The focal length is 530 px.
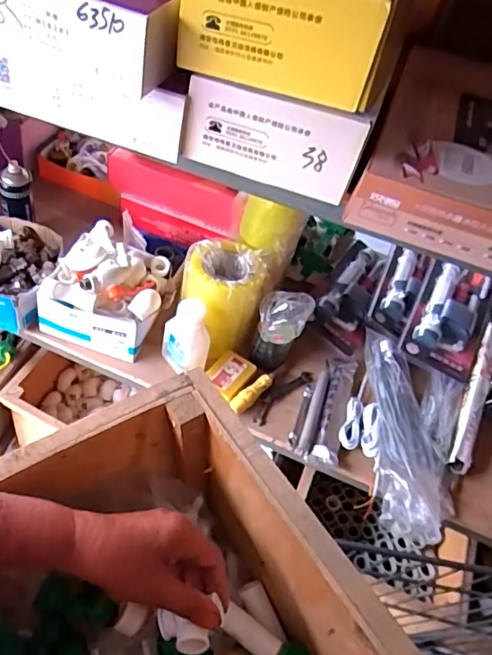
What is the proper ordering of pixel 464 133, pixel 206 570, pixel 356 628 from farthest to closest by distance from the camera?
pixel 464 133, pixel 206 570, pixel 356 628

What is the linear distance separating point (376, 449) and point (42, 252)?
71.3 cm

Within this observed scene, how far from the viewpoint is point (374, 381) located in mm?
1017

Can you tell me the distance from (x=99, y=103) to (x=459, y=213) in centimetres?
35.6

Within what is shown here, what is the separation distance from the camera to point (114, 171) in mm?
1165

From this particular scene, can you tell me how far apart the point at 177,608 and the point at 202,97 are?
0.438 meters

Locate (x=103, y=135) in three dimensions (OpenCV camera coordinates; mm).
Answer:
(-155, -206, 561)

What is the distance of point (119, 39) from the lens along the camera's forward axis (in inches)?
18.08

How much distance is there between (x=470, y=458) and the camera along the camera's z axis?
950 mm

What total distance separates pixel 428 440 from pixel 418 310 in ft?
0.944

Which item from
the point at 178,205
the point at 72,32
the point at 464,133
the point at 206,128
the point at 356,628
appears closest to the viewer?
the point at 356,628

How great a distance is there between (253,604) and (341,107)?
0.432 meters

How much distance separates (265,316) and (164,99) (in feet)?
1.570

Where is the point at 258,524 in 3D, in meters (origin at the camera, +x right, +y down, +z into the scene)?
(0.008, 0.147, 0.395)

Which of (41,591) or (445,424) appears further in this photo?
(445,424)

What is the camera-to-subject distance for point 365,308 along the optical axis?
1126 millimetres

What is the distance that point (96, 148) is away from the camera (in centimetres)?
122.5

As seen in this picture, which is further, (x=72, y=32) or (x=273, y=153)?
(x=273, y=153)

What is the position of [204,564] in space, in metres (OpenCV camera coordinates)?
(-0.031, 0.175, 0.385)

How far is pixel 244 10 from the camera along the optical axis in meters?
0.448

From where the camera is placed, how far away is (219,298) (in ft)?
2.944

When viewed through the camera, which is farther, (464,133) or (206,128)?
(464,133)

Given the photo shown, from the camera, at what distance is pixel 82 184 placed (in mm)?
1219
